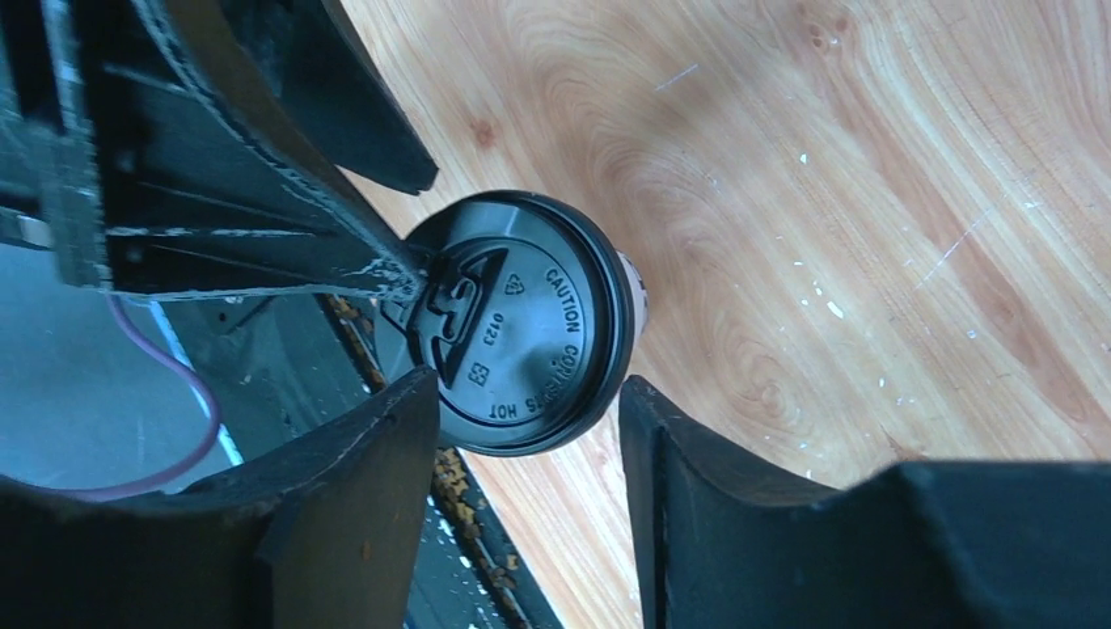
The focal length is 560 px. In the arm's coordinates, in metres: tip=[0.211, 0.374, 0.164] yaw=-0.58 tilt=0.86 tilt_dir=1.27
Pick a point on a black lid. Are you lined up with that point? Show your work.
Black lid: at (519, 320)
Spot straight below the gripper: (558, 364)
Gap right in the picture ~ -0.014 m
Gap up in the picture ~ 0.014 m
Picture right, in the arm's axes = (cos(yaw), sin(yaw)) = (cos(-0.58), sin(-0.58)) = (0.836, -0.548)
Picture up, in the arm's axes = (-sin(yaw), cos(yaw)) = (0.548, 0.836)
Move = gap right * picture right + gap up * picture up = -0.014 * (0.836, -0.548) + 0.014 * (0.548, 0.836) = (-0.004, 0.019) m
Target = tip + move = (0.211, 0.374) + (-0.004, 0.019) = (0.207, 0.393) m
Length of the move = sqrt((-0.004)**2 + 0.019**2) = 0.019 m
Lined up (within 0.02 m)? 0.019 < 0.02, so yes
